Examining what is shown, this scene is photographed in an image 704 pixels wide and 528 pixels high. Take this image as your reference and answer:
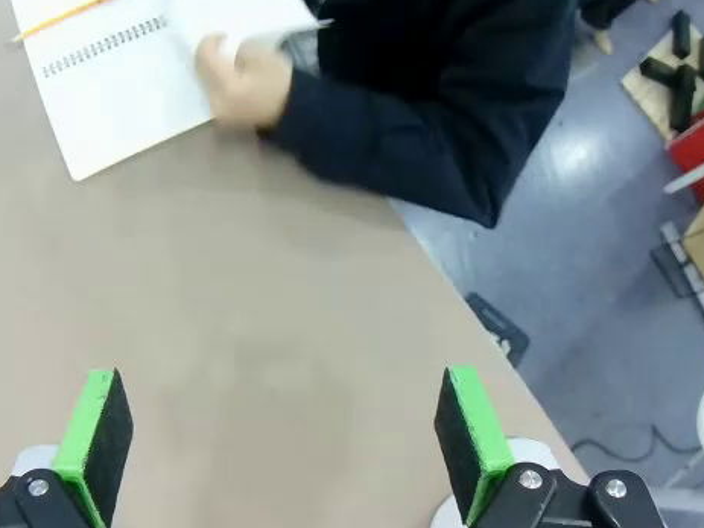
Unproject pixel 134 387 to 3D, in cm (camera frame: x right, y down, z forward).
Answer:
(-19.4, 11.2, 46.4)

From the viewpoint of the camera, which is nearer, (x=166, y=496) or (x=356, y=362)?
(x=166, y=496)

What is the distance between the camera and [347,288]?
529 millimetres

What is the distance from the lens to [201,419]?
0.471 meters

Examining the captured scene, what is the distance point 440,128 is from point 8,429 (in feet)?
1.630

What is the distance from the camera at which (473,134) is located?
20.08 inches

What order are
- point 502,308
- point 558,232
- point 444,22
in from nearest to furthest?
point 444,22 → point 502,308 → point 558,232

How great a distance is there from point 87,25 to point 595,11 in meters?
1.738

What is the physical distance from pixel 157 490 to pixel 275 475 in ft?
0.357

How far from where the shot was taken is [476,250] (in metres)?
1.566

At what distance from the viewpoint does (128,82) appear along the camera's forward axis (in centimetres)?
52.6

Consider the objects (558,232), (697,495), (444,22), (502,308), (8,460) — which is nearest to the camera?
(8,460)

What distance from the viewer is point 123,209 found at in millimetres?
499

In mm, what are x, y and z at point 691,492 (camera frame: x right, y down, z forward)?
(630, 424, 830)

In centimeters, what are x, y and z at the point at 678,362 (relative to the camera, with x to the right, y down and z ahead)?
(111.3, 34.0, 164.1)

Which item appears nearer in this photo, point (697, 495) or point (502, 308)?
point (697, 495)

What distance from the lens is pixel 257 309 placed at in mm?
506

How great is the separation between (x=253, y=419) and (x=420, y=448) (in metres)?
0.160

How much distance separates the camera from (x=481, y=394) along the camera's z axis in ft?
0.400

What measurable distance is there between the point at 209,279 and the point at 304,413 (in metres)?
0.151

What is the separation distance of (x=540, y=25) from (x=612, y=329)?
1386mm

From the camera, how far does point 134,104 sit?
52.2 cm

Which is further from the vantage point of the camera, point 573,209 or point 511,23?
point 573,209
